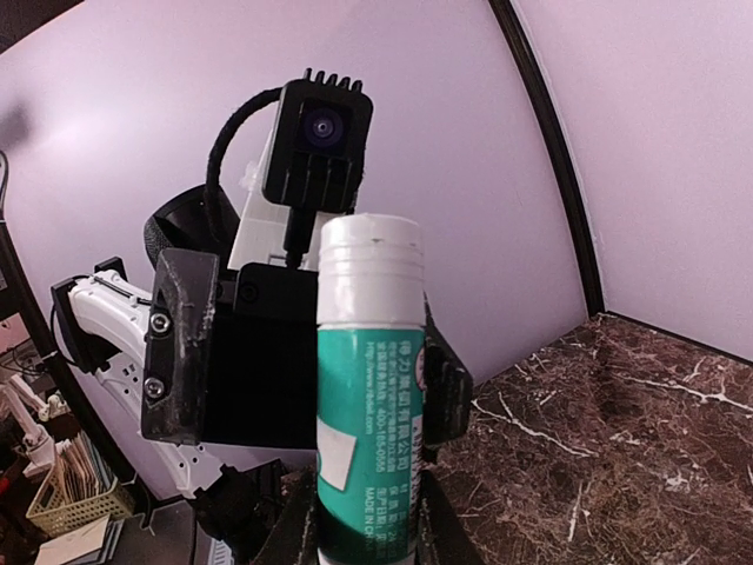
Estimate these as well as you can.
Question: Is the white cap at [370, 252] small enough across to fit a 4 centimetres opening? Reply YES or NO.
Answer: YES

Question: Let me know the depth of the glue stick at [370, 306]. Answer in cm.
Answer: ~8.0 centimetres

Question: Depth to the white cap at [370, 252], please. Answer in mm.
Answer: ~81 millimetres

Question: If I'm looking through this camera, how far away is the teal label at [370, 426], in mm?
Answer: ~77 millimetres

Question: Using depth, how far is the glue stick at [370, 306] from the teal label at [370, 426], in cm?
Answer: ~2.4 centimetres

